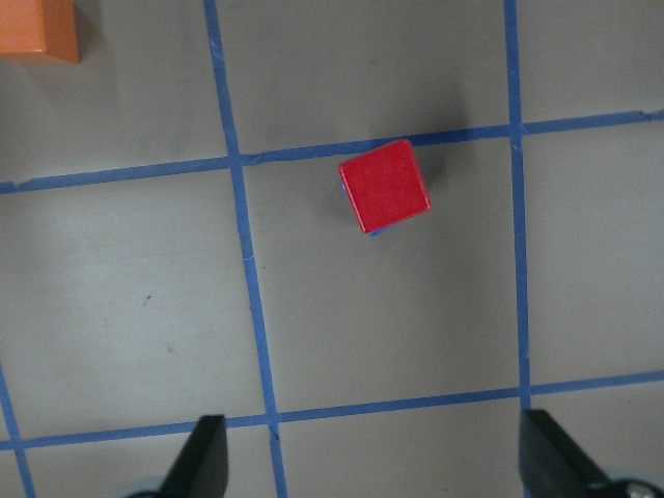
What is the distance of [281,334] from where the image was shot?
1.236 feet

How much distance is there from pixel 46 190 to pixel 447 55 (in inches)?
12.10

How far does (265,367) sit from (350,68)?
23.4cm

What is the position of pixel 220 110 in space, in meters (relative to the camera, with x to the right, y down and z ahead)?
(-0.081, -0.099, 0.344)

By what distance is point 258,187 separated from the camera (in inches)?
13.97

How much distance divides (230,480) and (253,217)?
8.79 inches

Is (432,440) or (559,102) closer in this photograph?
(559,102)

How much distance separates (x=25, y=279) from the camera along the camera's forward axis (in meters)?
0.37

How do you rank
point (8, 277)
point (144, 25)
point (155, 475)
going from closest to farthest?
1. point (144, 25)
2. point (8, 277)
3. point (155, 475)

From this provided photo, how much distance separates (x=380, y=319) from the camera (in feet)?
1.23

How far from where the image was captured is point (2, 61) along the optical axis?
1.113 ft

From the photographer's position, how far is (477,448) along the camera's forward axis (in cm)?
39.8

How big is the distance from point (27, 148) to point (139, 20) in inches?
4.89

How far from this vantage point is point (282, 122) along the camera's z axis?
1.134 feet

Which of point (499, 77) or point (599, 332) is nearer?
point (499, 77)

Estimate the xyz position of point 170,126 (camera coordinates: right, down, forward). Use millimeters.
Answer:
(-117, -88, 345)

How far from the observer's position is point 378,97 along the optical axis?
0.34 m

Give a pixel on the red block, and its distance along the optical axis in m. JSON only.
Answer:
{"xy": [384, 187], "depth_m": 0.318}
